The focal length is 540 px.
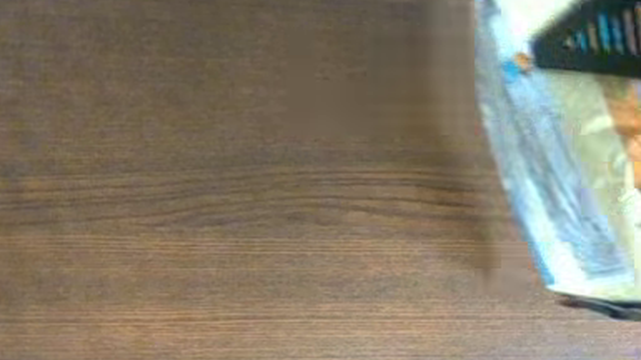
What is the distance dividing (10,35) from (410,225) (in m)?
0.305

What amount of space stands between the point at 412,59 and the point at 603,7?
0.175 m

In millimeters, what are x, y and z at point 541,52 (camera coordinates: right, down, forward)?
(105, -61, 278)

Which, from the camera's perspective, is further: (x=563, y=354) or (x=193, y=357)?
(x=563, y=354)

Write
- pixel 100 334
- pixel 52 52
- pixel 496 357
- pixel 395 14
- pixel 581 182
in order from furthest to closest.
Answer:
pixel 395 14 > pixel 496 357 > pixel 52 52 > pixel 100 334 > pixel 581 182

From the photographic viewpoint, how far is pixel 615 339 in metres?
0.409

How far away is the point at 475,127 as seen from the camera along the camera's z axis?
16.54 inches

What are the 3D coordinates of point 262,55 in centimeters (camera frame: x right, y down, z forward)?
(-4.3, -8.8, 39.3)

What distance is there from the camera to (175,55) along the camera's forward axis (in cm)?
37.8

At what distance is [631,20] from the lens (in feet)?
0.812

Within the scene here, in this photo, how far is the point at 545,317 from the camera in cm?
39.9

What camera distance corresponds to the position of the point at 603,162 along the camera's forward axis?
26.6 centimetres

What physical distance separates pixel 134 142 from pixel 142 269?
0.281 ft

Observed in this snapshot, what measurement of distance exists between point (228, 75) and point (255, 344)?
186 mm

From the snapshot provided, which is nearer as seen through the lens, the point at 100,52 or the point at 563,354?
the point at 100,52

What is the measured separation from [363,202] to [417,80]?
10.3 centimetres

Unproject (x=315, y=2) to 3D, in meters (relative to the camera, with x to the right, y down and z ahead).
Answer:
(-0.005, -0.130, 0.412)

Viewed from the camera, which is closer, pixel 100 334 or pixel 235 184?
pixel 100 334

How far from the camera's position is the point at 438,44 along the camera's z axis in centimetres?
42.9

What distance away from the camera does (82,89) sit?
0.357 metres

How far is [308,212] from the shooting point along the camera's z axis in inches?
14.77

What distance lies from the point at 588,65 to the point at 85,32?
0.306m

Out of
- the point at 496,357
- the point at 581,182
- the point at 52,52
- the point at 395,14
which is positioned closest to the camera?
the point at 581,182
